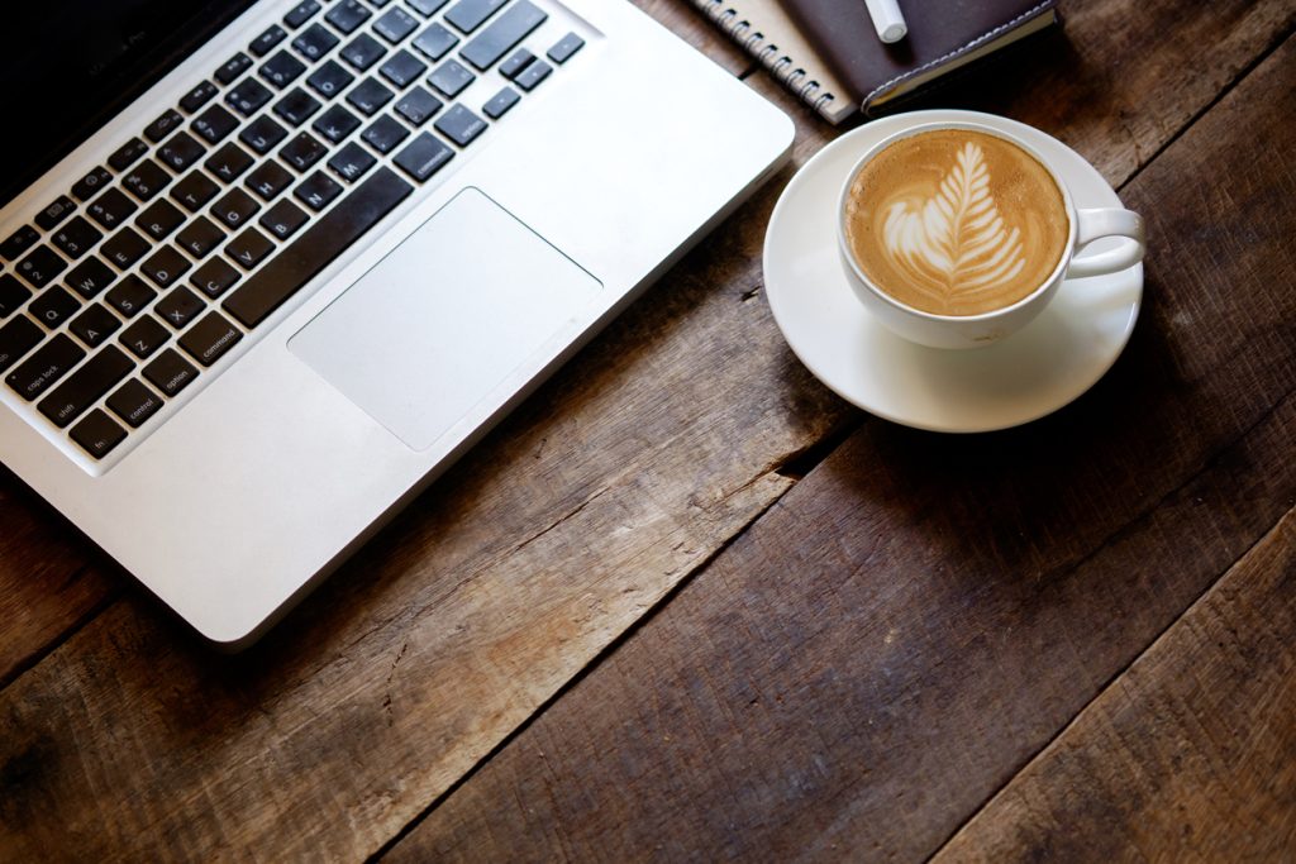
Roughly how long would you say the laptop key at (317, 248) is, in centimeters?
9.0 centimeters
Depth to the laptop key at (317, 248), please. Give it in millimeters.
739 millimeters
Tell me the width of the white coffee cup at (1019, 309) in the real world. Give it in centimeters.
8.3 centimeters
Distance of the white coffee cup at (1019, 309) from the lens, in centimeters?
68.0 centimeters
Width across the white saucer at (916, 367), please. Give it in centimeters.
14.8 centimeters
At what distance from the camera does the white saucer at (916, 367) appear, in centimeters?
72.3 centimeters
